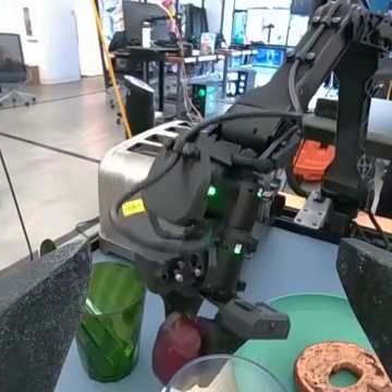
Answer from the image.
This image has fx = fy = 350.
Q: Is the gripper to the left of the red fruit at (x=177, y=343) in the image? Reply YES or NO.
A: NO
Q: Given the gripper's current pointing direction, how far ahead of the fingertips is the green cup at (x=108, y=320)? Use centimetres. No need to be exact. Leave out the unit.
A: 20
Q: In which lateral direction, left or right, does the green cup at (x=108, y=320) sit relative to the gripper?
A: left
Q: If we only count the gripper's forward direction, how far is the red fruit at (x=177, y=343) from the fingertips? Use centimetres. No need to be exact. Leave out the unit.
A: 18
